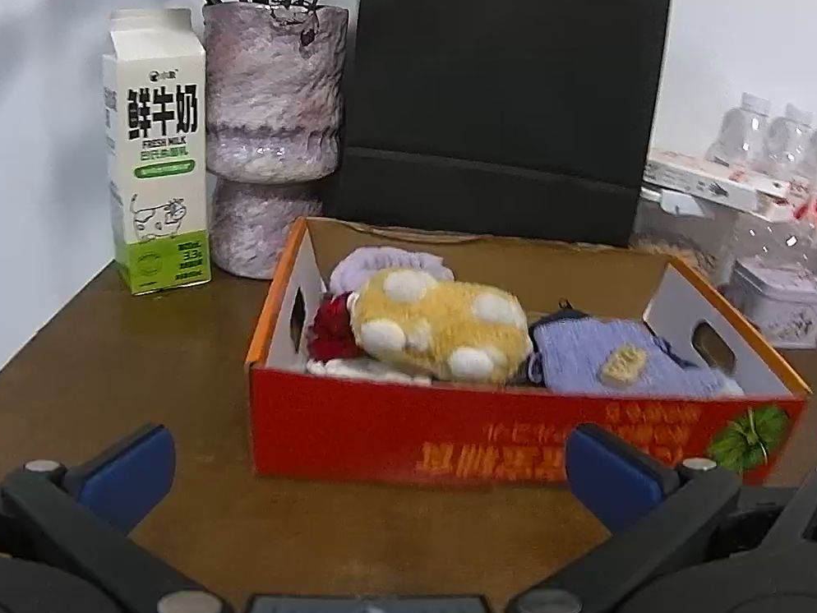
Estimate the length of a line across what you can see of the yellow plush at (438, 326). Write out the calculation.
True span ≈ 10.6 cm
Edge pixels: (348, 306), (532, 348)
Span in pixels = √((532 − 348)² + (348 − 306)²) = 189 px
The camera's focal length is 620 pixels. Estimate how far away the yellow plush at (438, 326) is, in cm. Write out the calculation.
Depth = focal length × true span ÷ span in pixels = 620 × 10.6 ÷ 189 = 34.8 cm
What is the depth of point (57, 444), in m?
0.32
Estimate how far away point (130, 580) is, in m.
0.06
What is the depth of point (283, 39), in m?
0.45
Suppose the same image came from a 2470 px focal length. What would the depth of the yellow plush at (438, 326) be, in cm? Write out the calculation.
Depth = focal length × true span ÷ span in pixels = 2470 × 10.6 ÷ 189 = 138.5 cm
